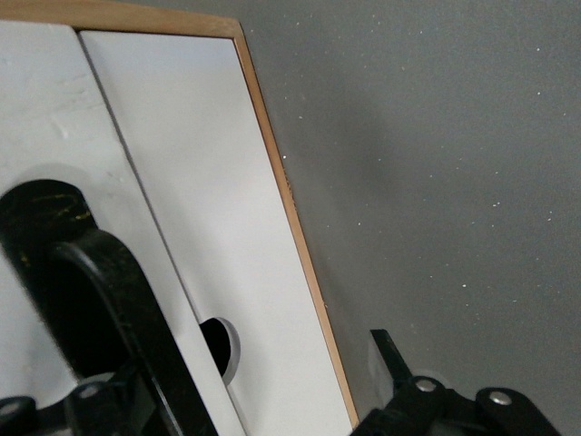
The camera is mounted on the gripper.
[request] In this image, is the black bar handle seen at x=119, y=301 less than 20 centimetres from the tips of the fingers?
(1) No (2) Yes
[reply] (2) Yes
[request] Does the extended centerline of the gripper come within 2 centimetres of the drawer seen at x=210, y=246?
(1) Yes (2) No
[reply] (2) No
